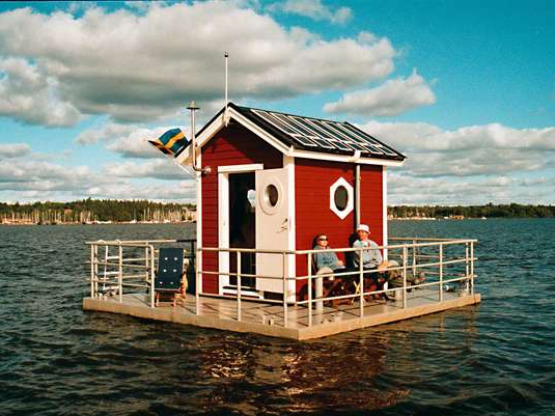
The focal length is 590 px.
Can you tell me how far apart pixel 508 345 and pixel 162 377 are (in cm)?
615

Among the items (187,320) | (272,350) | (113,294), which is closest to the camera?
(272,350)

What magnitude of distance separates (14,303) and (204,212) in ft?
24.1

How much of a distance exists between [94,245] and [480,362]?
335 inches

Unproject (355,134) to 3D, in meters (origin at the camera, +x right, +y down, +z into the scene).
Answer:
(1.94, -1.84, 14.66)

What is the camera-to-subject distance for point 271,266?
471 inches

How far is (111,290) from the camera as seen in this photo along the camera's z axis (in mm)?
14897

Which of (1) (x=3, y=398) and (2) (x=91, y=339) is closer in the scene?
(1) (x=3, y=398)

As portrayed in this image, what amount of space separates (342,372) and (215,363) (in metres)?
2.00

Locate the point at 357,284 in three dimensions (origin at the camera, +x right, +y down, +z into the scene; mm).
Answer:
(1668, 1602, 12267)

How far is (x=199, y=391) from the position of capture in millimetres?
7875

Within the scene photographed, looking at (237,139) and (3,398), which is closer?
(3,398)

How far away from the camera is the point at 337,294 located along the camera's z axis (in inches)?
466

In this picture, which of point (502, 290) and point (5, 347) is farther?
point (502, 290)

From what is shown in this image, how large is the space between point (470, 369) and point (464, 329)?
2759mm

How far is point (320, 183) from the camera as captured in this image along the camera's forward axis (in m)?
12.4

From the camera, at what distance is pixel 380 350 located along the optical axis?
9.66 metres

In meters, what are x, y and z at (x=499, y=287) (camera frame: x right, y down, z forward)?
(7.44, 2.67, 19.62)

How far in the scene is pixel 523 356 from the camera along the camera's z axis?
32.3 feet

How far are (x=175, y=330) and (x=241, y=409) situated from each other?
4247 millimetres

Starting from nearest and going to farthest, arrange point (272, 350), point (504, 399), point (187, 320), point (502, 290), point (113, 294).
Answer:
point (504, 399), point (272, 350), point (187, 320), point (113, 294), point (502, 290)

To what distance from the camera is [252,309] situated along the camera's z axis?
38.5ft

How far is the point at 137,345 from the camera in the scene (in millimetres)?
10348
